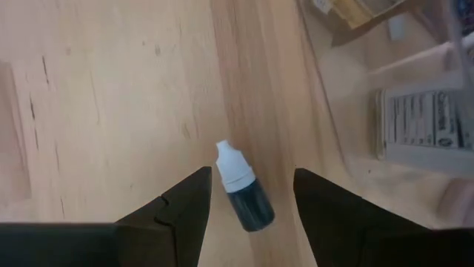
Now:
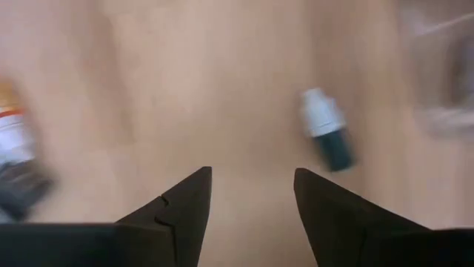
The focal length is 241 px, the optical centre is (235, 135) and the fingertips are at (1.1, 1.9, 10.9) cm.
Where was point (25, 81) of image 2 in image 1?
out of view
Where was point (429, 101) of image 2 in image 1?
[353, 151]
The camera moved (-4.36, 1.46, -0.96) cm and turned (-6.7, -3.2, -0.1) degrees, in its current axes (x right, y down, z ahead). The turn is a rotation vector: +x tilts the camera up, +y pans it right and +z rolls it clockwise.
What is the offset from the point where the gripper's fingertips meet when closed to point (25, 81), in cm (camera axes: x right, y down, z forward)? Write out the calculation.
In image 1: out of view, so can't triangulate
Depth ~ 14.0 cm
Right of the camera = (x - centre x) * depth / focal length = (25 - 235) * 14.0 / 241 = -12.2 cm
Down from the camera = (y - centre y) * depth / focal length = (81 - 135) * 14.0 / 241 = -3.1 cm
Offset = (right, down, depth) - fingertips = (-12.2, -3.1, 14.0) - (1.1, 1.9, 10.9) = (-13.3, -5.0, 3.1) cm
Between the fingers? no
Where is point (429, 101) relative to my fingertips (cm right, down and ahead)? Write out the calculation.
In image 1: (353, 151)
Lens distortion: small
Corrected for the turn = (353, 151) rotated by (6.7, 3.2, 0.1) degrees = (370, 123)
Shift in x = 370 - 429 = -59 px
Pixels from centre = 370 - 235 = 135 px
Depth = (focal length * move right - pixels from centre * move ahead) / shift = (241 * (-4.36) - 135 * (-0.96)) / (-59) = (-1050.76 - (-129.6)) / (-59) = -921.16 / (-59) = 15.6 cm
Right of the camera ~ 12.8 cm
Down from the camera ~ -2.2 cm
Offset = (right, down, depth) - fingertips = (12.8, -2.2, 15.6) - (1.1, 1.9, 10.9) = (11.7, -4.1, 4.7) cm
Between the fingers? no
